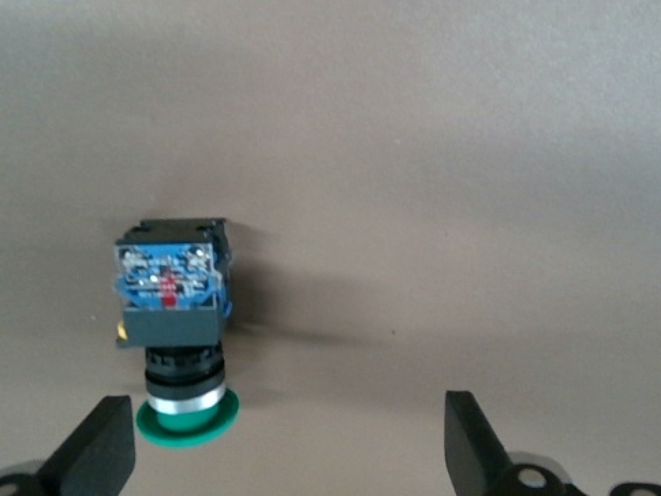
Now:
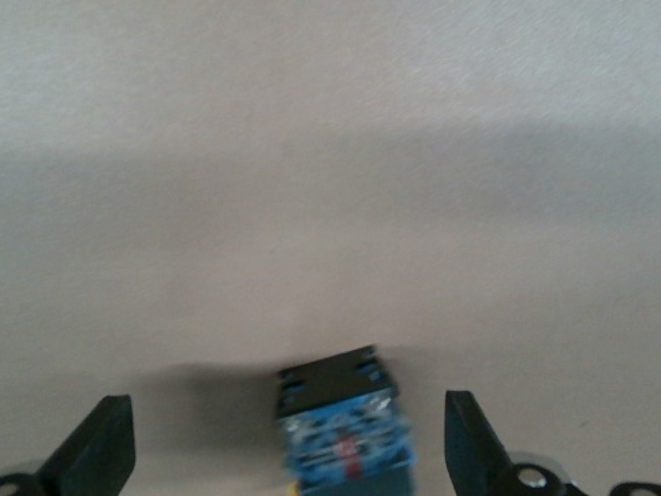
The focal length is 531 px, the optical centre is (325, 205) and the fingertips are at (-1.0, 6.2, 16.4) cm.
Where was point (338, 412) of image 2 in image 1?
[166, 253]
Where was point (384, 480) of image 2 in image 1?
[194, 317]
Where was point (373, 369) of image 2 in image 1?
[209, 230]
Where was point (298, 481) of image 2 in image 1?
[123, 300]
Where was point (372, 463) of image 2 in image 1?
[186, 301]
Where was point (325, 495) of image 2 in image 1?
[143, 316]
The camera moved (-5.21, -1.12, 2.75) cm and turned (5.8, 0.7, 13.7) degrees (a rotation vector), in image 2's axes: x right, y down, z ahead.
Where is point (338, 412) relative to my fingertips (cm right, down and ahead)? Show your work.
In image 1: (166, 253)
Lens distortion: small
With the camera's turn undone = (166, 253) rotated by (-5.8, -0.7, -13.7) degrees = (179, 346)
Disparity in x = 179 − 338 = -159 px
Pixels from centre = 179 − 325 = -146 px
Depth = (focal length × move right − pixels from centre × move ahead) / disparity = (531 × (-5.21) − (-146) × 2.75) / (-159) = (-2766.51 − (-401.5)) / (-159) = -2365.01 / (-159) = 14.9 cm
Right of the camera = (x − centre x) × depth / focal length = (338 − 325) × 14.9 / 531 = 0.4 cm
Down from the camera = (y − centre y) × depth / focal length = (412 − 205) × 14.9 / 531 = 5.8 cm
From the fingertips = (right, down, depth) − fingertips = (0.4, 5.8, 14.9) − (-1.0, 6.2, 16.4) = (1.4, -0.4, -1.5) cm
Would closing now pinch that exact spot? yes
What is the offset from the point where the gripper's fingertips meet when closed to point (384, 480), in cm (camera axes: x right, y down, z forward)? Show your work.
In image 1: (194, 317)
Lens distortion: small
With the camera's turn undone = (194, 317) rotated by (-5.8, -0.7, -13.7) degrees = (221, 404)
Disparity in x = 221 − 384 = -163 px
Pixels from centre = 221 − 325 = -104 px
Depth = (focal length × move right − pixels from centre × move ahead) / disparity = (531 × (-5.21) − (-104) × 2.75) / (-163) = (-2766.51 − (-286)) / (-163) = -2480.51 / (-163) = 15.2 cm
Right of the camera = (x − centre x) × depth / focal length = (384 − 325) × 15.2 / 531 = 1.7 cm
Down from the camera = (y − centre y) × depth / focal length = (480 − 205) × 15.2 / 531 = 7.9 cm
From the fingertips = (right, down, depth) − fingertips = (1.7, 7.9, 15.2) − (-1.0, 6.2, 16.4) = (2.7, 1.7, -1.2) cm
Would closing now pinch that exact spot? maybe
